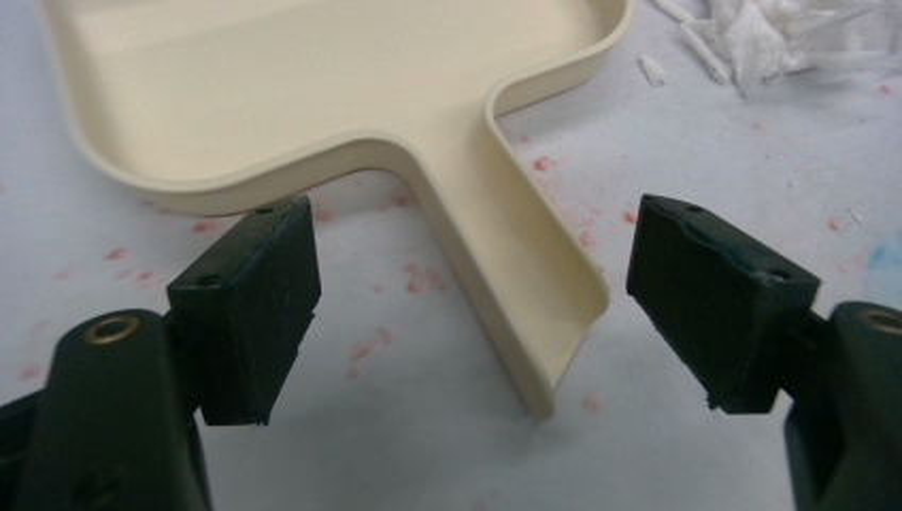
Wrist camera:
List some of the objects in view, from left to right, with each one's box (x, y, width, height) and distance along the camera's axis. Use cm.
1. beige plastic scoop: [43, 0, 587, 417], 14.5 cm
2. white crumpled plastic: [653, 0, 249, 96], 18.1 cm

